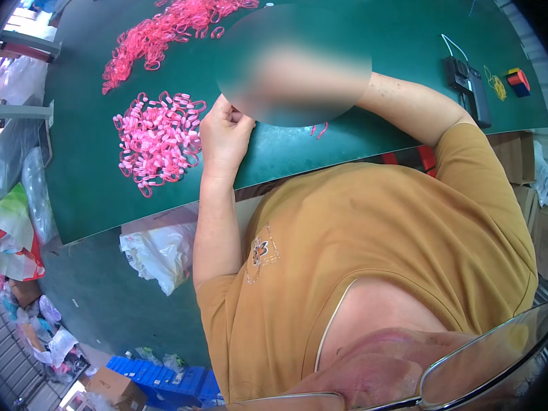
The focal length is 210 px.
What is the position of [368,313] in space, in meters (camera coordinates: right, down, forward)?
(0.083, 0.093, 0.153)

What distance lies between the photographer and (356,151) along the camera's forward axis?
33.8 cm

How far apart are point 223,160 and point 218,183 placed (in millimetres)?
35

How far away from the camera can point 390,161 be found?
0.922 metres

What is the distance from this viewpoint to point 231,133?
0.274 m

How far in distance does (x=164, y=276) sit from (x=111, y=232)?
101.1 centimetres

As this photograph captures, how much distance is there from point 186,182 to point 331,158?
26.4 centimetres

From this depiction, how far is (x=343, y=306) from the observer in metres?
0.170

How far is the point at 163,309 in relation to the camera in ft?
4.592

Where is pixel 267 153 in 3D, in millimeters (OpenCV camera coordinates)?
(-10, -87, 347)

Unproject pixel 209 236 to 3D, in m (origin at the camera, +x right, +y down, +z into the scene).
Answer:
(-0.104, 0.049, 0.325)

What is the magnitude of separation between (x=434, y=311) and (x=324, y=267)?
0.120 meters

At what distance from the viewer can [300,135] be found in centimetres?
33.9

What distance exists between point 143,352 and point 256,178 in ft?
8.769

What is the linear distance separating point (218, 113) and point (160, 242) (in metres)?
0.709

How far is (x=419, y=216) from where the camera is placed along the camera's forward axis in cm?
17.3

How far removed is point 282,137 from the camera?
0.341 meters

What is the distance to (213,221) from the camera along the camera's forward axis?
316 mm
